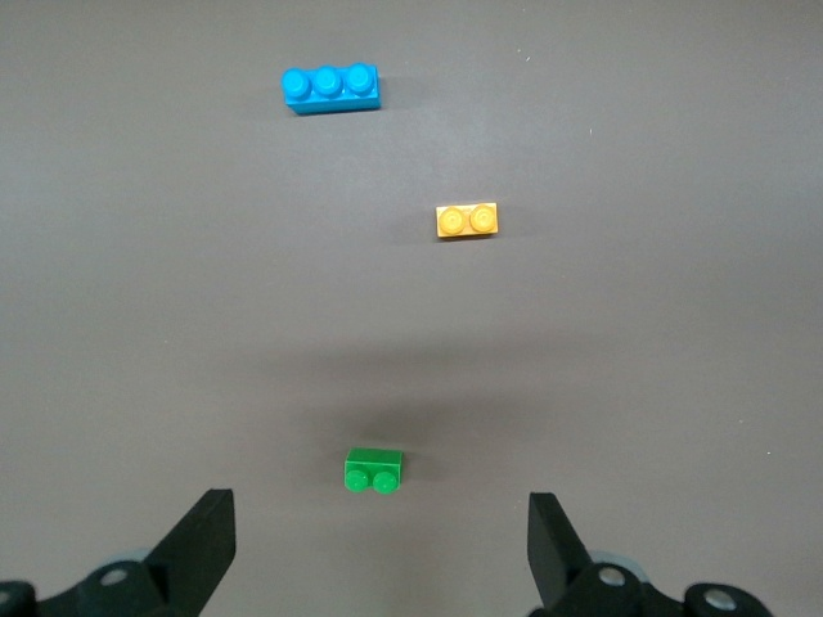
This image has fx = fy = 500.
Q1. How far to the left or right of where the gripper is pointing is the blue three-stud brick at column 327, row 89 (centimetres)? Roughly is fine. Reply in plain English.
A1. Lining my fingers up with the blue three-stud brick at column 327, row 89 takes a sideways move of 8 centimetres left.

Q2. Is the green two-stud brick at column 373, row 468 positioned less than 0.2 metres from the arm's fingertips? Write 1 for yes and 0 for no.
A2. 0

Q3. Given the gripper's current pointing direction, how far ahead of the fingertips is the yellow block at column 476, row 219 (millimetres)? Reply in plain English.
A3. The axial distance from the jaws to the yellow block at column 476, row 219 is 363 millimetres.

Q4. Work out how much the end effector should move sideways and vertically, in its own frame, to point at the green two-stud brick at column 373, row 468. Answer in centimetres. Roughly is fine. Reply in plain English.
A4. In the gripper's own frame, pointing the fingers straight at the green two-stud brick at column 373, row 468 calls for a shift of 4 centimetres left and 15 centimetres down.

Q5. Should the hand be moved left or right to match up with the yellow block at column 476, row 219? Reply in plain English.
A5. Measured against the claw, the yellow block at column 476, row 219 lies right.

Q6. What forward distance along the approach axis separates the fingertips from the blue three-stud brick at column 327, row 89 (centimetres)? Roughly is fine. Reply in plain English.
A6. The fingertips would draw level with the blue three-stud brick at column 327, row 89 after a forward move of 35 centimetres.

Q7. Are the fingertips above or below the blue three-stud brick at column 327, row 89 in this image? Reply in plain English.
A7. In the image, the fingertips are below the blue three-stud brick at column 327, row 89.

